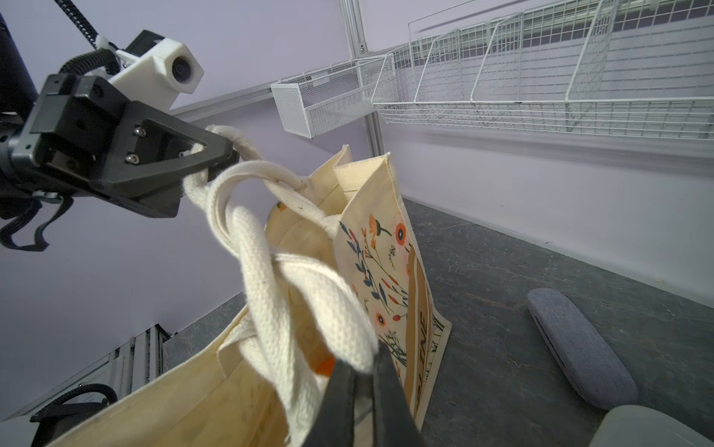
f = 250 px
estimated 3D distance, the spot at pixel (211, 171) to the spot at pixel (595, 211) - 599mm
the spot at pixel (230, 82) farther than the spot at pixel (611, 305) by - 157mm
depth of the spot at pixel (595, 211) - 452mm
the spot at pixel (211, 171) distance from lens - 185mm
